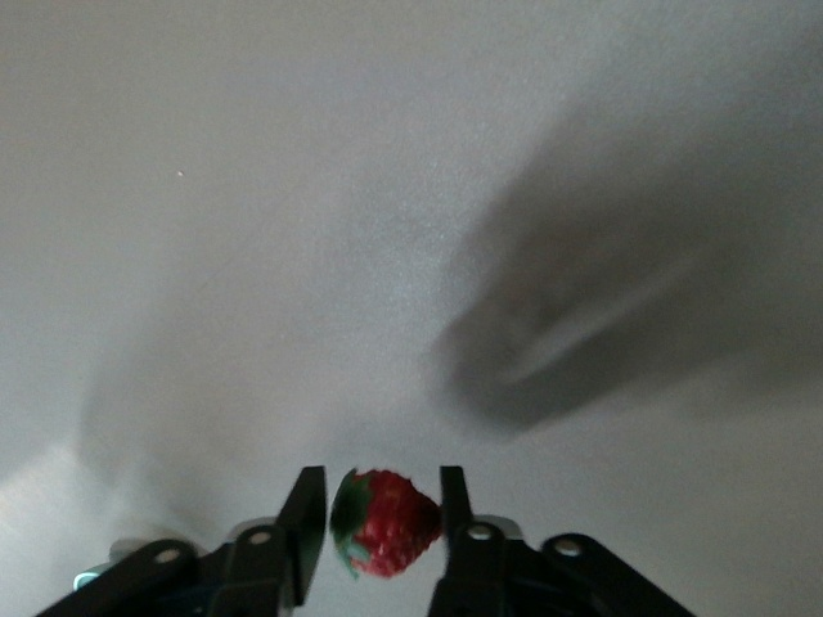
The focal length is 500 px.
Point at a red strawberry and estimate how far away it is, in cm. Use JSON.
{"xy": [383, 521], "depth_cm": 14.4}
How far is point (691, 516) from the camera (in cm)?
16.5
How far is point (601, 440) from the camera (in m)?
0.165
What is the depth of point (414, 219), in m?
0.153
